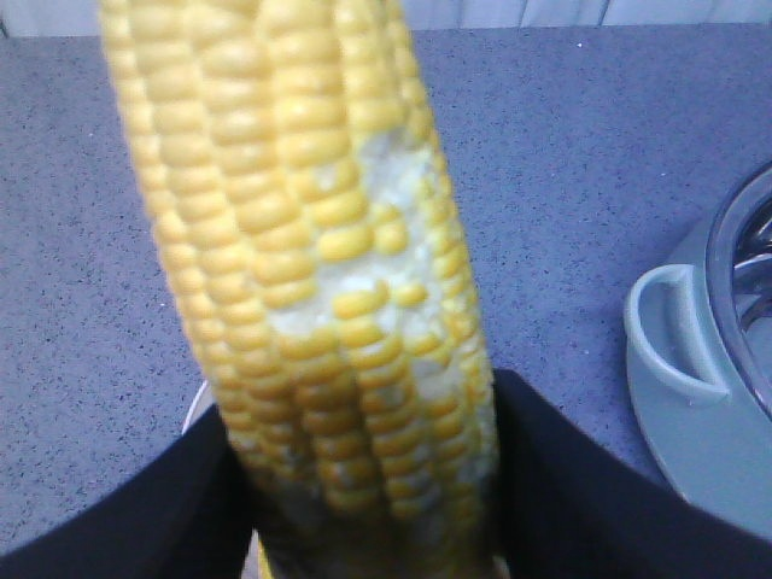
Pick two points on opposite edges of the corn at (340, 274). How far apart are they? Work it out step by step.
Physical size ≈ 4.2 cm
Edges: (181, 315), (464, 243)
Apparent size = √((464 − 181)² + (315 − 243)²) = 292 px
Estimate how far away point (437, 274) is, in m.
0.084
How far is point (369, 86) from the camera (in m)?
0.075
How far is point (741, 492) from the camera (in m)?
0.314
